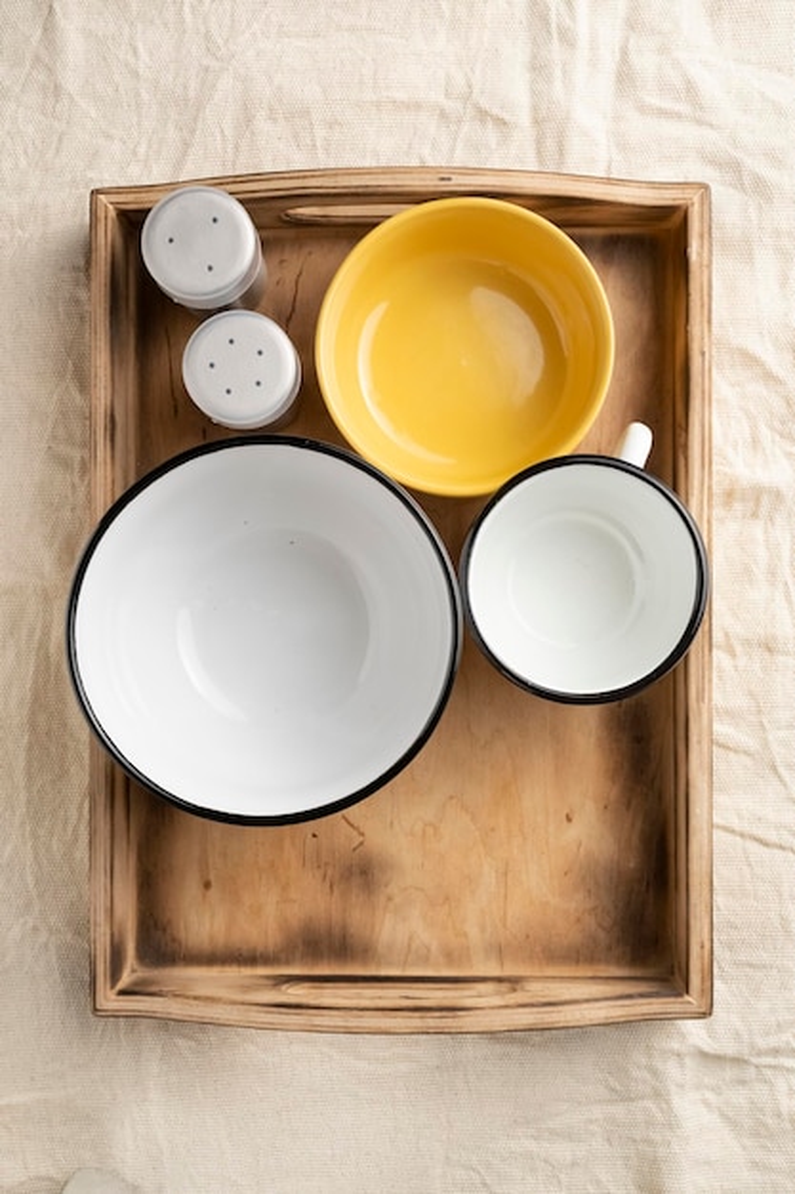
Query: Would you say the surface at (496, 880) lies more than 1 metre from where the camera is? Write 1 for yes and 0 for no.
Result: 0
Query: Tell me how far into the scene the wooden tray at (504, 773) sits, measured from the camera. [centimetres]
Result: 61.3
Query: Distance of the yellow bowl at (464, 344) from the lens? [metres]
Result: 0.616
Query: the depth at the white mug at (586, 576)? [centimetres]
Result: 61.4
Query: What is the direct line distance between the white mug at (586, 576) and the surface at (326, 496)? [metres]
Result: 0.102
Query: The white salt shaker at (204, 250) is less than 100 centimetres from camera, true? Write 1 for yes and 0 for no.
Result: 1
